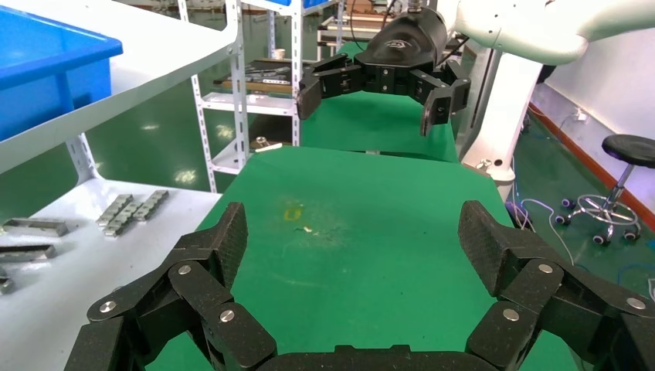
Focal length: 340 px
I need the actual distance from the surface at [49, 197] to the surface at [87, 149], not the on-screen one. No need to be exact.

173 cm

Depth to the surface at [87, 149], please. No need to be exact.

90 cm

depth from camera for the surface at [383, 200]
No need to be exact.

72 cm

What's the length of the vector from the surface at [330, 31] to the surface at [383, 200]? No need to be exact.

234 cm

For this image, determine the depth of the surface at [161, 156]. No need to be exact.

261 cm

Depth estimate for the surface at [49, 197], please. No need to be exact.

217 cm

